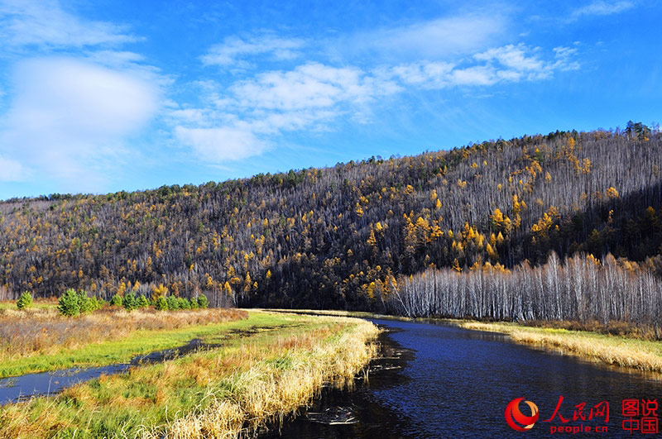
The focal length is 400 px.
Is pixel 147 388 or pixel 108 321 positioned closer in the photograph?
pixel 147 388

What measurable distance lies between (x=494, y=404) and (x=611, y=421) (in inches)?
177

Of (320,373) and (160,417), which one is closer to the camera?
(160,417)

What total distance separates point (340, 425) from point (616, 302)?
62.0m

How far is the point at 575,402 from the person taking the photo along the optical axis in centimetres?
1888

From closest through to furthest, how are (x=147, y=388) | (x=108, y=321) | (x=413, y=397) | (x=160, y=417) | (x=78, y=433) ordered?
(x=78, y=433), (x=160, y=417), (x=147, y=388), (x=413, y=397), (x=108, y=321)

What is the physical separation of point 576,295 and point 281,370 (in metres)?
65.3

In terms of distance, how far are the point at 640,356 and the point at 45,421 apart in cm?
3403

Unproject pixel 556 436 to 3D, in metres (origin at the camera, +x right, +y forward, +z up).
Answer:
(8.41, 14.77, -8.12)

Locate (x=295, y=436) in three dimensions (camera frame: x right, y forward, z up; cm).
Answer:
(-131, 1442, -792)

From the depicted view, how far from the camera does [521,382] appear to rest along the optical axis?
2291 cm

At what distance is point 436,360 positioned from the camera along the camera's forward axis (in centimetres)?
3080

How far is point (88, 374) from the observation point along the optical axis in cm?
2128

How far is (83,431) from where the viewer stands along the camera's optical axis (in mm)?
11617

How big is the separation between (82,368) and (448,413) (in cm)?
2045

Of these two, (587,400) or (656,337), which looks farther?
(656,337)

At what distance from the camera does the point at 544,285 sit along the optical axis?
246ft

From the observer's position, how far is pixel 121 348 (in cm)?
2952

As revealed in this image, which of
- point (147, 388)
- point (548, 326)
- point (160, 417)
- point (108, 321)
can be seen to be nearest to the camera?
point (160, 417)

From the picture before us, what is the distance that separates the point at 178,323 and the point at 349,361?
2738 centimetres

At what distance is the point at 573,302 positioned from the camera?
226 feet

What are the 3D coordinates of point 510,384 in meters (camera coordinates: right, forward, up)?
(10.14, 22.31, -9.32)

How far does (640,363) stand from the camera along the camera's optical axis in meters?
26.7
